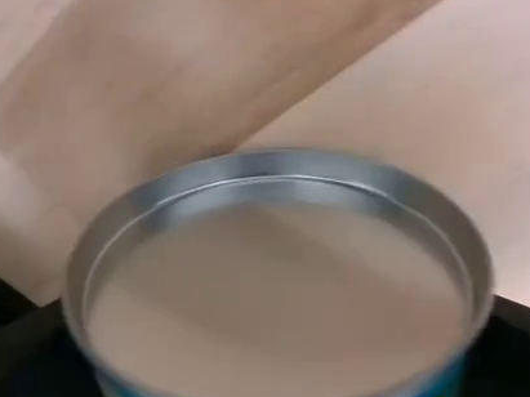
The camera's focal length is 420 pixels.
[request] how far to the can at (277, 288) from the fingertips
[reply] 0.027 meters
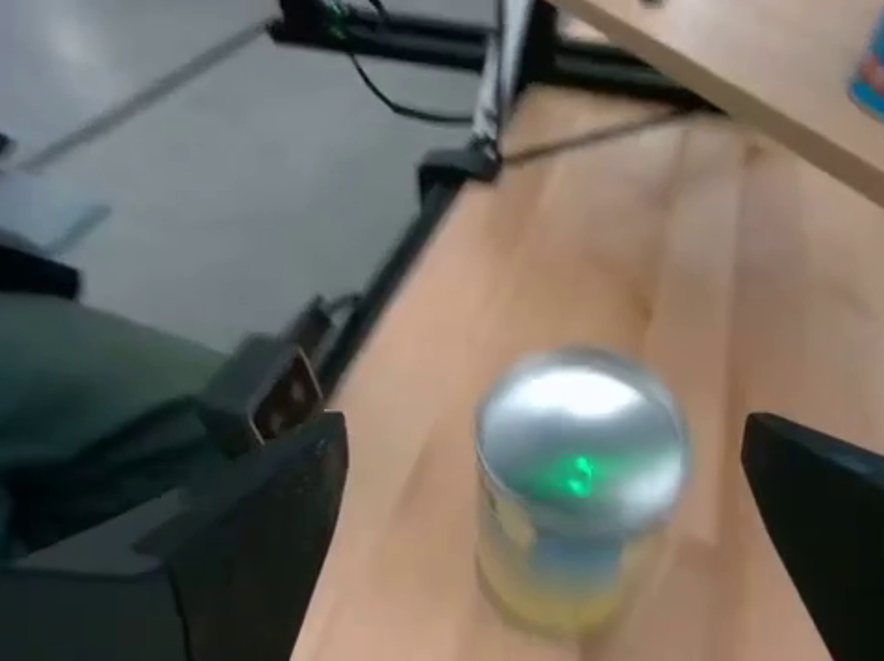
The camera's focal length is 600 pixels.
[request] how far to the can at (579, 478) from the fingertips
[reply] 0.072 meters
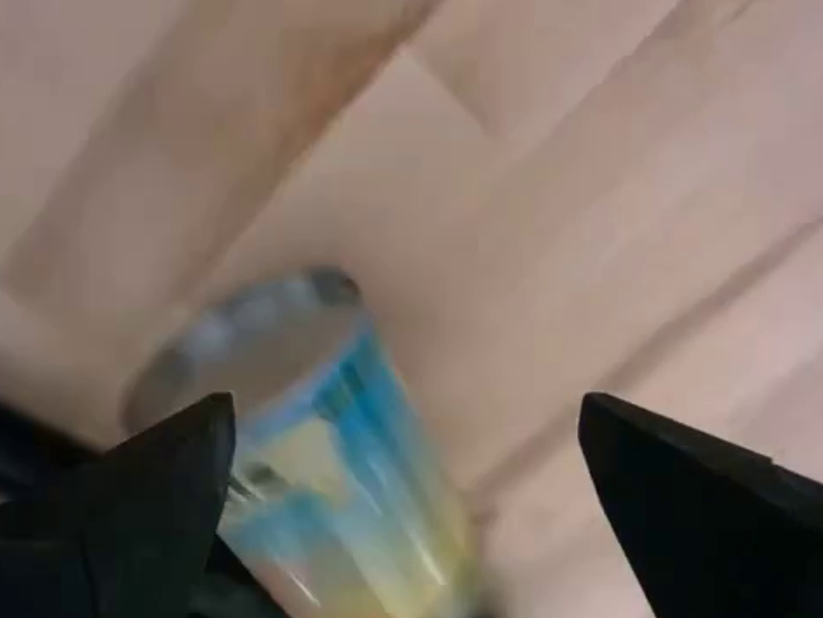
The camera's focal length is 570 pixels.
[request] how far to the can at (307, 434) from the fingertips
[reply] 0.034 meters
